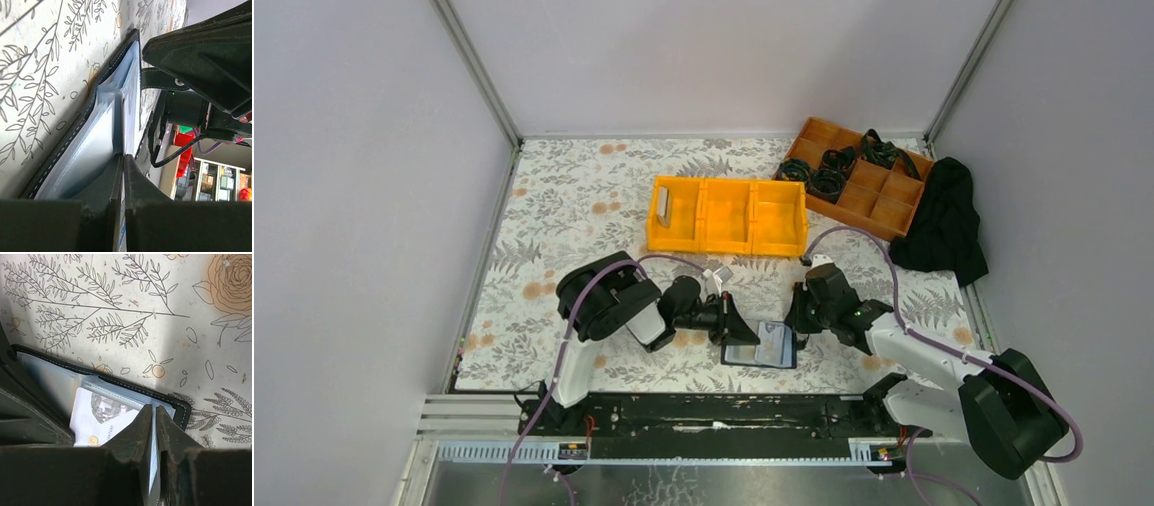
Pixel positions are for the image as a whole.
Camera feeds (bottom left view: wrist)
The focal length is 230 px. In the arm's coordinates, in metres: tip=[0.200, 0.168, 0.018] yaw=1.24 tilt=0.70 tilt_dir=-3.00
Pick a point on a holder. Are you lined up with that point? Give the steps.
Holder: pixel (178, 404)
Going straight down, the gripper lands at: (160, 403)
Error right in the image ≈ 0.013 m
Error up in the image ≈ 0.000 m
Image right, in the arm's axes = (cos(yaw), sin(yaw)) = (cos(1.24), sin(1.24)) = (0.325, 0.946)
Image up, in the arm's axes = (-sin(yaw), cos(yaw)) = (-0.946, 0.325)
Move = error right · image right + error up · image up = 0.013 · (0.325, 0.946) + 0.000 · (-0.946, 0.325) = (0.004, 0.012) m
Target = tip + move = (0.200, 0.168) + (0.004, 0.012) = (0.204, 0.180) m
Length of the move = √(0.004² + 0.012²) = 0.013 m
Lined up (within 0.02 m)? 0.013 < 0.02, so yes
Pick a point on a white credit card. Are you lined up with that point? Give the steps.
White credit card: pixel (99, 415)
Going straight down, the gripper lands at: (160, 403)
Error right in the image ≈ -0.043 m
Error up in the image ≈ -0.011 m
Image right, in the arm's axes = (cos(yaw), sin(yaw)) = (cos(1.24), sin(1.24)) = (0.325, 0.946)
Image up, in the arm's axes = (-sin(yaw), cos(yaw)) = (-0.946, 0.325)
Move = error right · image right + error up · image up = -0.043 · (0.325, 0.946) + (-0.011) · (-0.946, 0.325) = (-0.004, -0.044) m
Target = tip + move = (0.200, 0.168) + (-0.004, -0.044) = (0.196, 0.124) m
Length of the move = √((-0.004)² + (-0.044)²) = 0.044 m
Lined up (within 0.02 m)? 0.044 ≥ 0.02, so no
